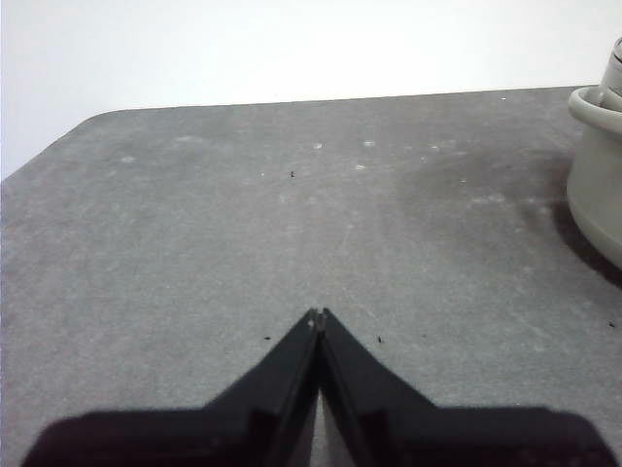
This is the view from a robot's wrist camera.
* **Euclidean distance the surface at (x=213, y=218) to the surface at (x=293, y=375):** 33.9 centimetres.
* **nearer the camera, the surface at (x=293, y=375) or the surface at (x=114, y=284):** The surface at (x=293, y=375).
* **the surface at (x=114, y=284) → the surface at (x=532, y=374) length:** 29.4 centimetres.
* **depth of the surface at (x=604, y=336):** 27.2 centimetres.
* **distance camera to the surface at (x=532, y=374):** 25.2 centimetres.
* **direct distance the surface at (x=455, y=94)–the surface at (x=604, y=336):** 50.6 centimetres.
* **farther one between the surface at (x=213, y=218) and the surface at (x=455, y=94):** The surface at (x=455, y=94).
* **estimated depth of the surface at (x=109, y=332):** 29.7 centimetres.
